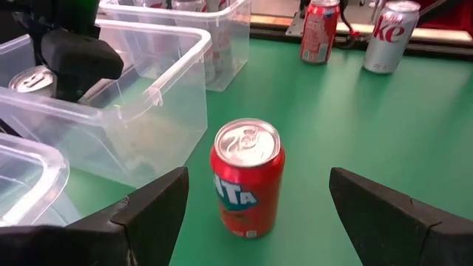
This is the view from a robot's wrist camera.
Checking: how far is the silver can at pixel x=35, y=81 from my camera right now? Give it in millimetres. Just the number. 286
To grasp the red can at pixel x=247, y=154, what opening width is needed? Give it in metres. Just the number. 0.055
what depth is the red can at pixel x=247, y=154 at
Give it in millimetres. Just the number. 184
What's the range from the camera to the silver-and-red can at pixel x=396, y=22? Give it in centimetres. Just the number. 41.5
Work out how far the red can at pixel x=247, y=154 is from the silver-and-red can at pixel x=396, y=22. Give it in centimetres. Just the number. 41.4
